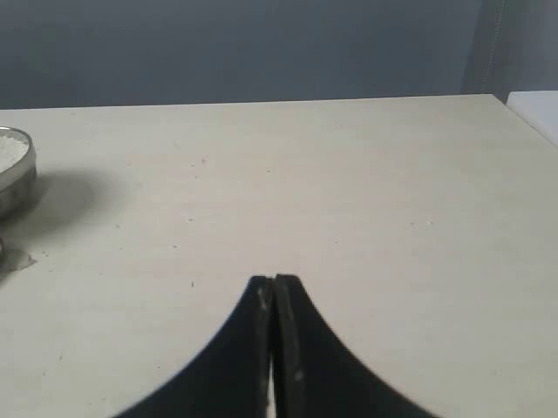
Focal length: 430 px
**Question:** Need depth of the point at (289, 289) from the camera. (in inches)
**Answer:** I'd estimate 4.2 in.

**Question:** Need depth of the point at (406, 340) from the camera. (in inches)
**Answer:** I'd estimate 12.3 in.

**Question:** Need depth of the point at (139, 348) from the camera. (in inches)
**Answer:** I'd estimate 12.2 in.

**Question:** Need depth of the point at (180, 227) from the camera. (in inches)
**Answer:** I'd estimate 16.6 in.

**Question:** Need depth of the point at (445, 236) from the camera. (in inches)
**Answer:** I'd estimate 16.0 in.

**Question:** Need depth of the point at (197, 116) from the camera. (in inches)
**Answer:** I'd estimate 25.0 in.

